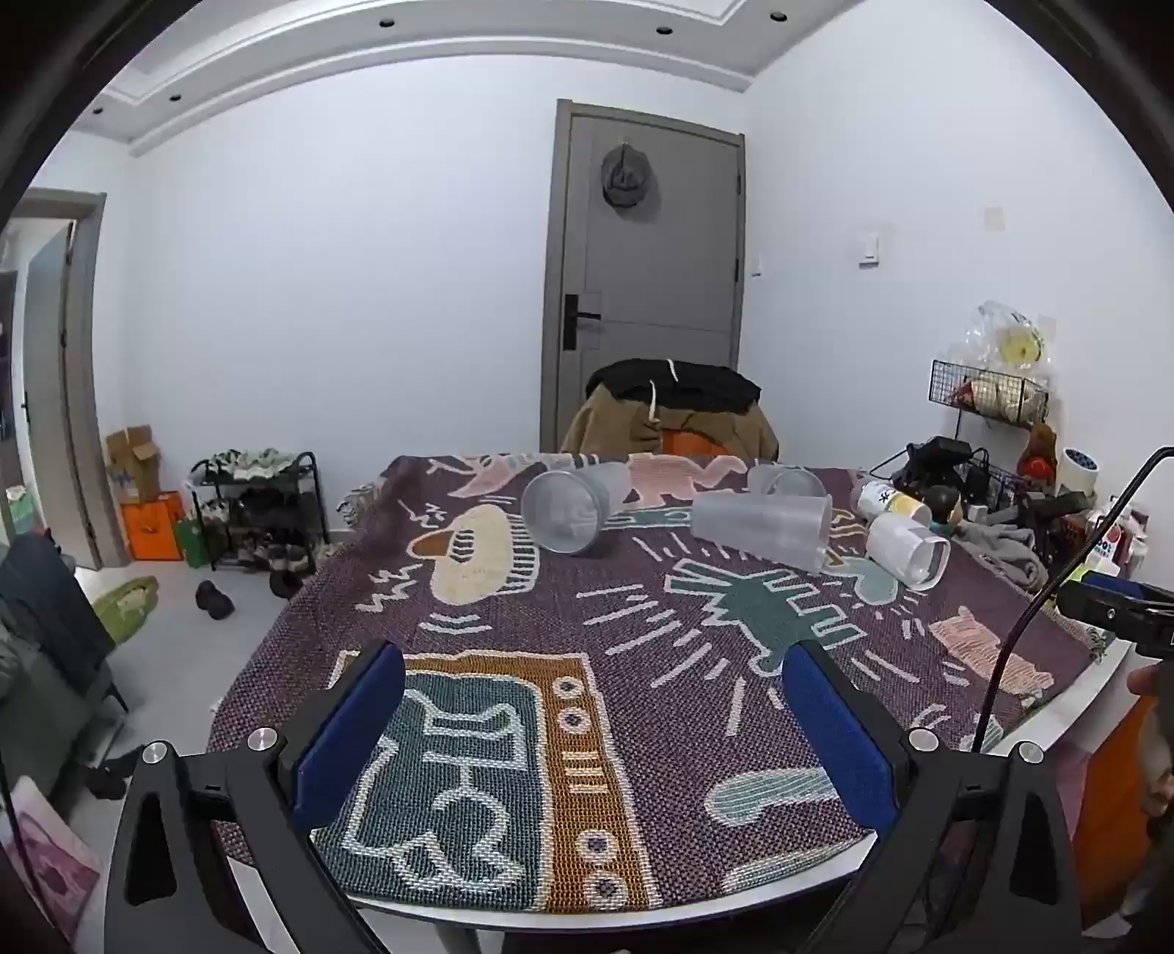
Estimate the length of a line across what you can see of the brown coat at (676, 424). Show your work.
Physical span ≈ 56.8 cm
Edge pixels: (575, 418), (772, 430)
Apparent span = √((772 - 575)² + (430 - 418)²) = 197 px
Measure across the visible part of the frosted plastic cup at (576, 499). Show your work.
Physical span ≈ 8.1 cm
Edge pixels: (572, 469), (584, 549)
Apparent span = √((584 - 572)² + (549 - 469)²) = 81 px
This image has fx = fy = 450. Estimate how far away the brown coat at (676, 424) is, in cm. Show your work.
Distance = focal length × physical span / apparent span = 450 × 56.8 / 197 = 129.7 cm
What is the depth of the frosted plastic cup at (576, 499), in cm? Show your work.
Distance = focal length × physical span / apparent span = 450 × 8.1 / 81 = 45.0 cm
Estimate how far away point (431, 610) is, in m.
0.358
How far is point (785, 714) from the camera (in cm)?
26.1
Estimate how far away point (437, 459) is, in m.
0.654
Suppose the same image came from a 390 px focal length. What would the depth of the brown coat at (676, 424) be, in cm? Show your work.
Distance = focal length × physical span / apparent span = 390 × 56.8 / 197 = 112.4 cm
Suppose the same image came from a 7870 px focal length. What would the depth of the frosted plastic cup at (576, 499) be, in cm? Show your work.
Distance = focal length × physical span / apparent span = 7870 × 8.1 / 81 = 787.0 cm
